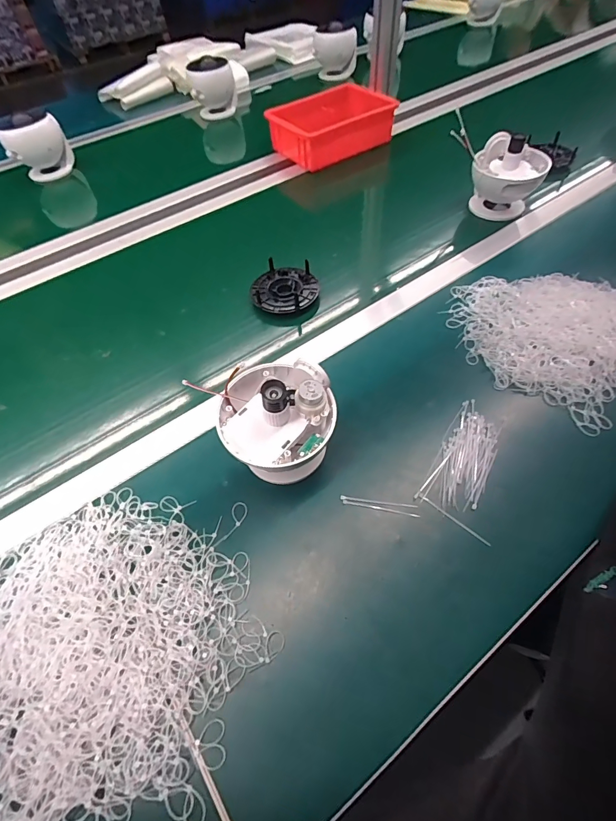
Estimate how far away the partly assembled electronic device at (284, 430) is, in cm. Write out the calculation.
Edge pixels: (276, 362), (276, 485)
Physical span ≈ 12.7 cm
Span in pixels = 485 - 362 = 123 px
Focal length ≈ 390 px
Depth = focal length · physical span / span in pixels = 390 · 12.7 / 123 = 40.3 cm
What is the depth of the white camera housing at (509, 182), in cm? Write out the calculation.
Edge pixels: (526, 136), (474, 215)
Physical span ≈ 16.1 cm
Span in pixels = √((526 - 474)² + (215 - 136)²) = 95 px
Depth = focal length · physical span / span in pixels = 390 · 16.1 / 95 = 66.1 cm
